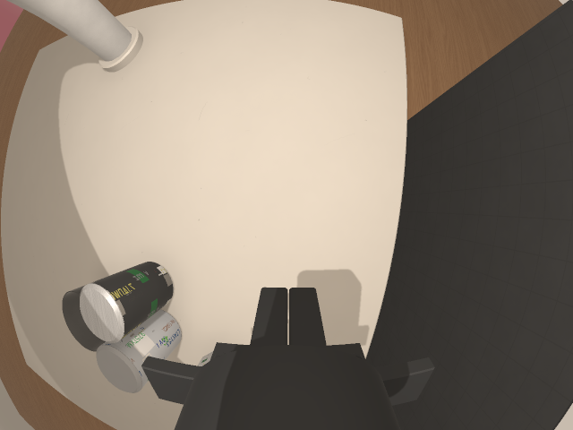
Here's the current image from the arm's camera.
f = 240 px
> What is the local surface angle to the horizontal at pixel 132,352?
90 degrees
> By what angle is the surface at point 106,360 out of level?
0 degrees
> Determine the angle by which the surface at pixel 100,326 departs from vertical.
90 degrees
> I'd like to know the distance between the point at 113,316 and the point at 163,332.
97 millimetres
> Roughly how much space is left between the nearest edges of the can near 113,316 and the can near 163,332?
4 millimetres
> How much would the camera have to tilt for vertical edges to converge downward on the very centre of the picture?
2 degrees
